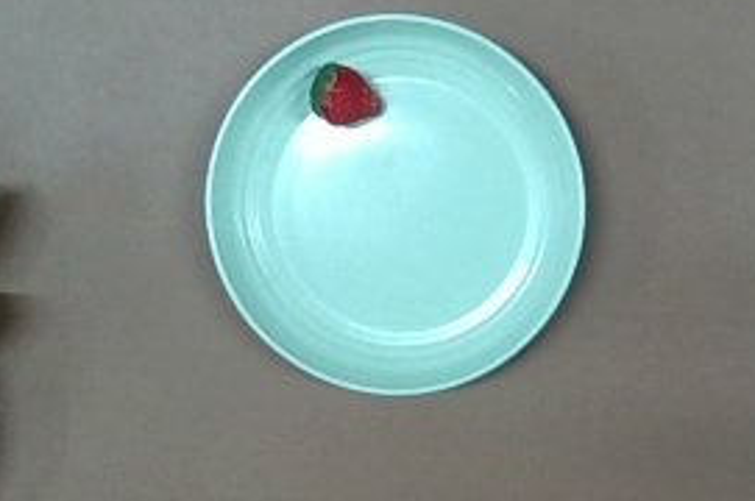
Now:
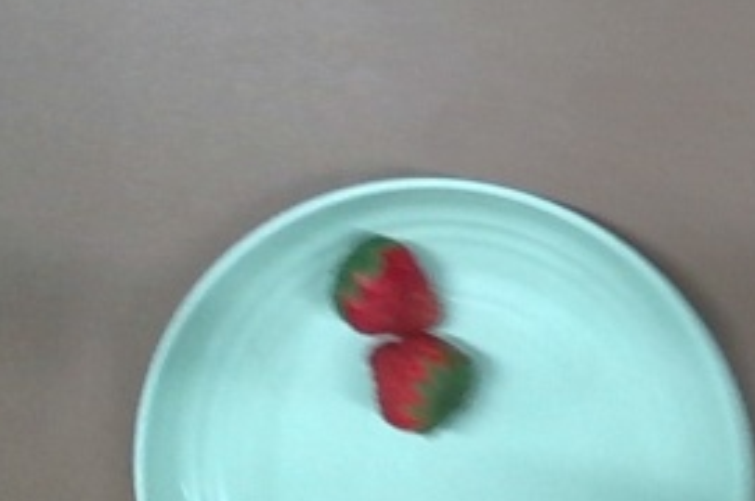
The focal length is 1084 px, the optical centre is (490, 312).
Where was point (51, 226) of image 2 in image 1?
[120, 108]
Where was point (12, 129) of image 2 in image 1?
[84, 51]
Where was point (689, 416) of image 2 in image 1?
[538, 134]
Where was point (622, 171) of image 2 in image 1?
out of view
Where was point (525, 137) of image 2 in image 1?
out of view
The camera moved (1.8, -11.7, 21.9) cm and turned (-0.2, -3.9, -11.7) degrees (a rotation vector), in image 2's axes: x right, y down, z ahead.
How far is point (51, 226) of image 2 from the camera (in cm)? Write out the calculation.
In image 1: (120, 108)
Lens distortion: small
With the camera's turn undone = (120, 108) rotated by (0.2, 3.9, 11.7) degrees = (248, 46)
Disparity in x = 248 - 51 = 197 px
Pixels from centre = 248 - 490 = -242 px
Depth = (focal length × move right - pixels from centre × move ahead) / disparity = (1084 × 1.8 - (-242) × 21.9) / 197 = (1951.2 - (-5299.8)) / 197 = 7251 / 197 = 36.8 cm
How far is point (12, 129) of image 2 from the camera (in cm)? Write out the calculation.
In image 1: (84, 51)
Lens distortion: small
With the camera's turn undone = (84, 51) rotated by (0.2, 3.9, 11.7) degrees = (225, -15)
Disparity in x = 225 - 12 = 213 px
Pixels from centre = 225 - 490 = -265 px
Depth = (focal length × move right - pixels from centre × move ahead) / disparity = (1084 × 1.8 - (-265) × 21.9) / 213 = (1951.2 - (-5803.5)) / 213 = 7754.7 / 213 = 36.4 cm
